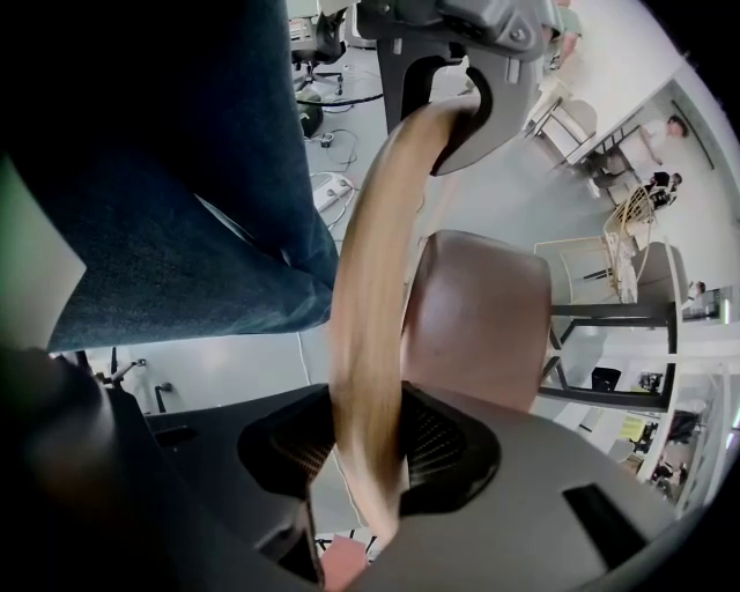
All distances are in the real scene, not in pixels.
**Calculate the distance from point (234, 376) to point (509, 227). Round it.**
1.65 m.

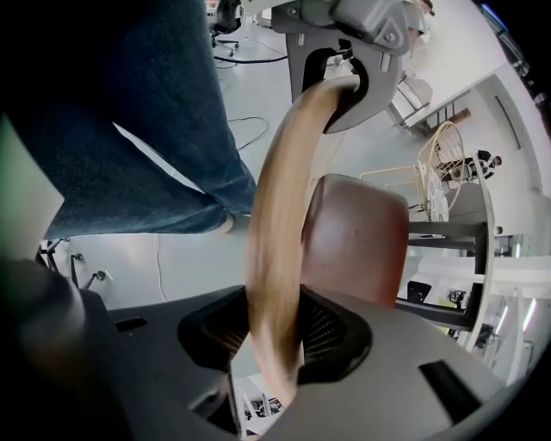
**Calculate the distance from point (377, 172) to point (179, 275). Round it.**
1.57 m.

